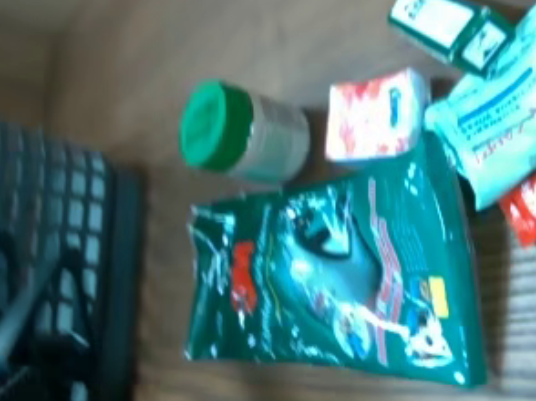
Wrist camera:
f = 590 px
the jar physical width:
62 millimetres.
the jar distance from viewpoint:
423 millimetres.
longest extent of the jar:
98 millimetres.
